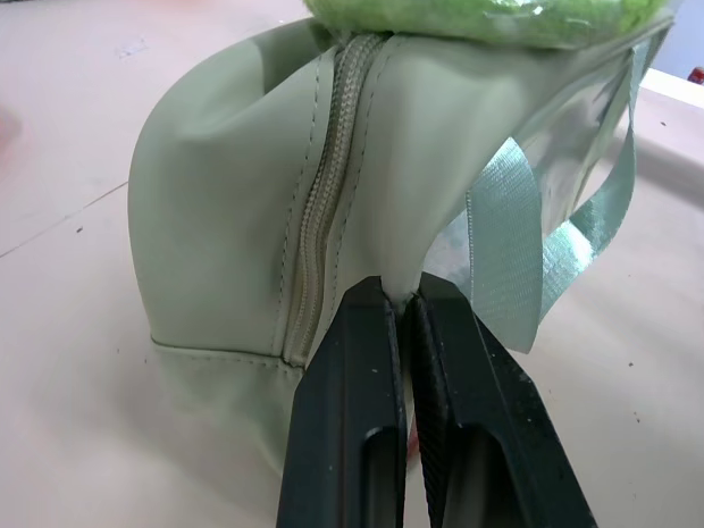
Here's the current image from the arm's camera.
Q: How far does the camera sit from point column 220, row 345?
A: 12.8 cm
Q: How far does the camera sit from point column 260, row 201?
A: 10.7 cm
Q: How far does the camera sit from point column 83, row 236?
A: 24.8 cm
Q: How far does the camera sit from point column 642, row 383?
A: 23.8 cm
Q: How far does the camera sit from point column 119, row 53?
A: 38.9 cm
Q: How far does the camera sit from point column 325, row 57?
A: 9.6 cm
